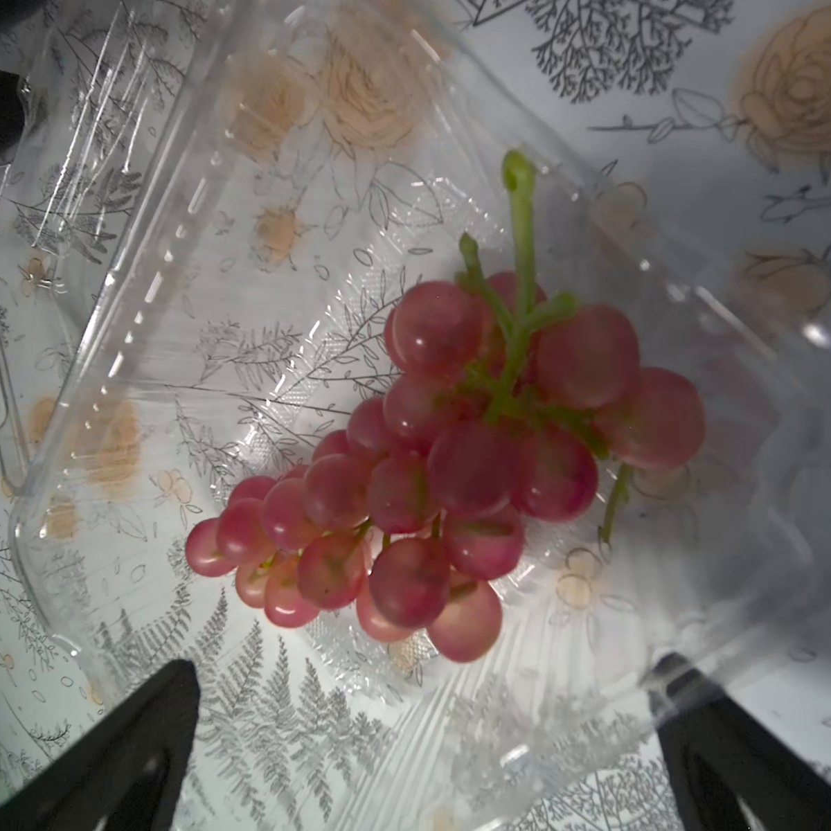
Which vertical way does the arm shift, in its camera's picture, to aim straight at the stem at (623, 471)?
up
Relative to where the hand is now, is the container at (323, 177) left or right?
left
What's the left-right separation from the fingertips to the stem at (623, 471)? Roughly is fine.
right 52 mm
Give the depth of the stem at (623, 471) relative to the camera. Roughly is fine.
approx. 120 mm
How far ahead along the tool axis is the container at (323, 177) from the TCP? Roughly is fine.
approx. 100 mm
